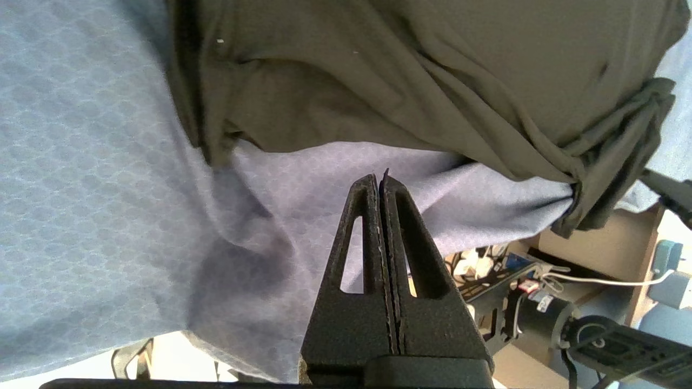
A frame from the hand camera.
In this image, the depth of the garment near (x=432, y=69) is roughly 8.6in.
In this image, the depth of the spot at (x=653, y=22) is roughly 16.4in.
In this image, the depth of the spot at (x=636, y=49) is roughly 16.1in.
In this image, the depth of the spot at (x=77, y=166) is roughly 5.9in.
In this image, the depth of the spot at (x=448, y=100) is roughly 9.2in.
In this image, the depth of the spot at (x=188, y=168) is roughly 6.7in.
